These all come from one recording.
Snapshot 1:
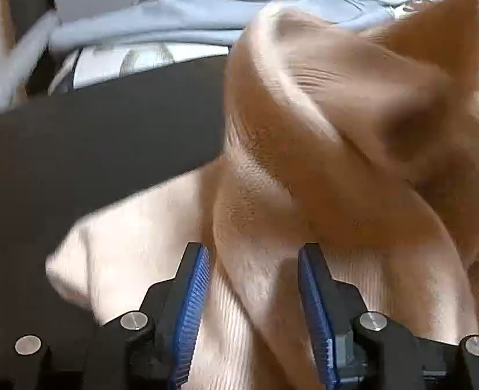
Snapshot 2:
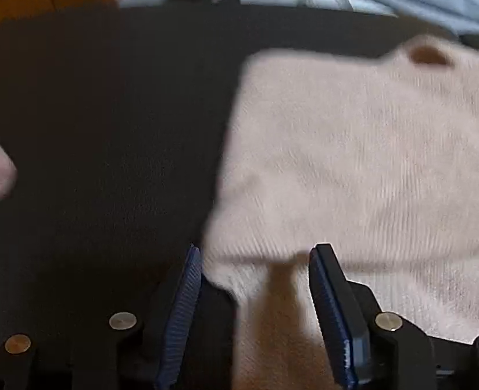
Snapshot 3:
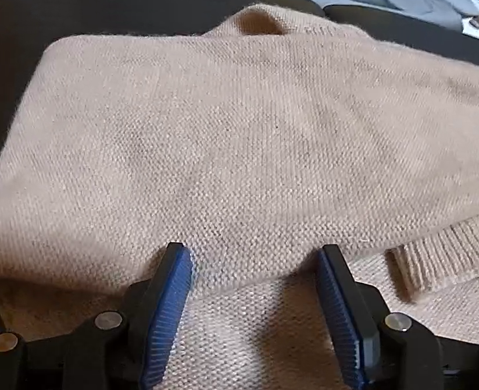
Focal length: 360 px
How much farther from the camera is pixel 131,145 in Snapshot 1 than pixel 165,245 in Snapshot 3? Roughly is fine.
0.19 m
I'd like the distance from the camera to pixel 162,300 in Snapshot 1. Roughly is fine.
0.09 m
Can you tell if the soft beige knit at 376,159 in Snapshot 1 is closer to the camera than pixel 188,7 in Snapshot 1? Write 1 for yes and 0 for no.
1
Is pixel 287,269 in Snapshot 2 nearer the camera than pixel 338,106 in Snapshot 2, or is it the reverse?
pixel 287,269 in Snapshot 2
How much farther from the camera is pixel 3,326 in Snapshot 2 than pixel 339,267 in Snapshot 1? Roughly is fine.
0.02 m
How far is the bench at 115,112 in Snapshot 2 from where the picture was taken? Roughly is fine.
0.24 m
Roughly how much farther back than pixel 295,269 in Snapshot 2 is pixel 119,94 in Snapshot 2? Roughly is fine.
0.12 m
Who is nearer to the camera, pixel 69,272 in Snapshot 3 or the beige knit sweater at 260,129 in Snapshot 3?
pixel 69,272 in Snapshot 3
